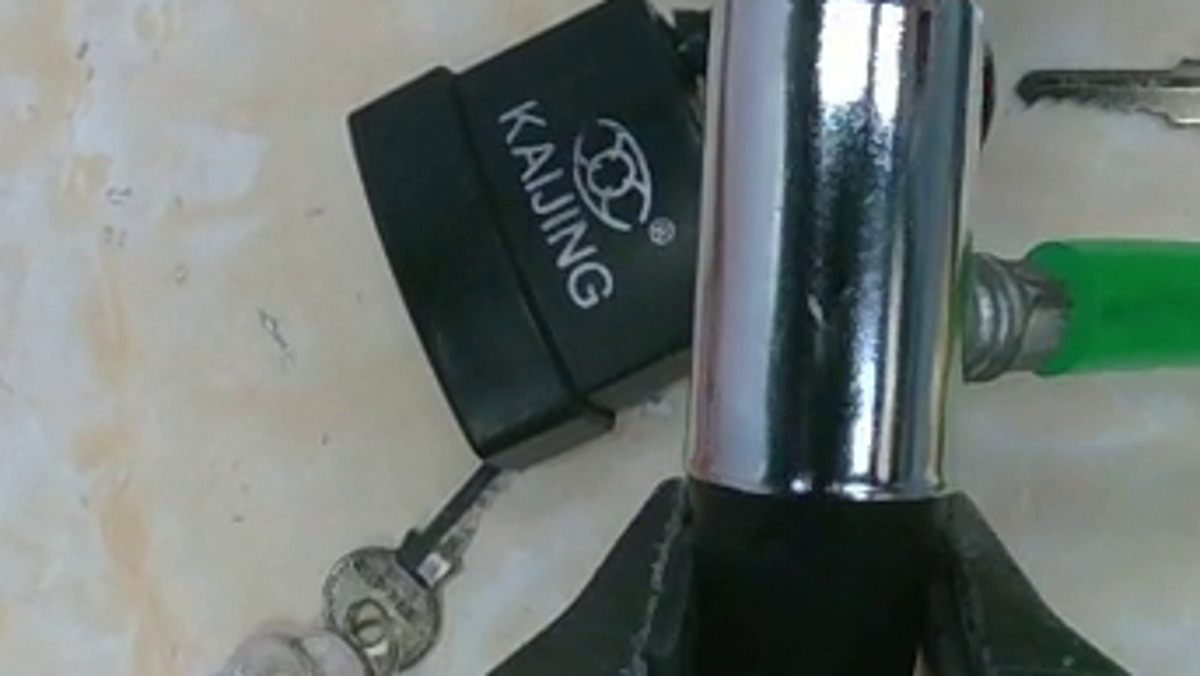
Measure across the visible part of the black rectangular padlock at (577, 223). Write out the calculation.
Real size: about 5.4 cm
Edge pixels: (507, 50), (648, 394)
Size in the image = sqrt((648 - 507)^2 + (394 - 50)^2) = 372 px
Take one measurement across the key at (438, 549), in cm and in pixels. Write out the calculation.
Real size: about 3.2 cm
Edge pixels: (349, 639), (495, 493)
Size in the image = sqrt((495 - 349)^2 + (639 - 493)^2) = 206 px
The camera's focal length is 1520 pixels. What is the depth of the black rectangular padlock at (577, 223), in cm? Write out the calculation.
Depth = focal length * real size / size in the image = 1520 * 5.4 / 372 = 22.1 cm
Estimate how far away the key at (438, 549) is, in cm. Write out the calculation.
Depth = focal length * real size / size in the image = 1520 * 3.2 / 206 = 23.6 cm
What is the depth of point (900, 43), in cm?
11.2
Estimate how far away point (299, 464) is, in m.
0.240
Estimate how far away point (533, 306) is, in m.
0.206
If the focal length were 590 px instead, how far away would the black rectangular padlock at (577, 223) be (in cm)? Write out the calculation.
Depth = focal length * real size / size in the image = 590 * 5.4 / 372 = 8.6 cm
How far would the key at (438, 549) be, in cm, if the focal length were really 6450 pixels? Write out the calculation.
Depth = focal length * real size / size in the image = 6450 * 3.2 / 206 = 100.2 cm
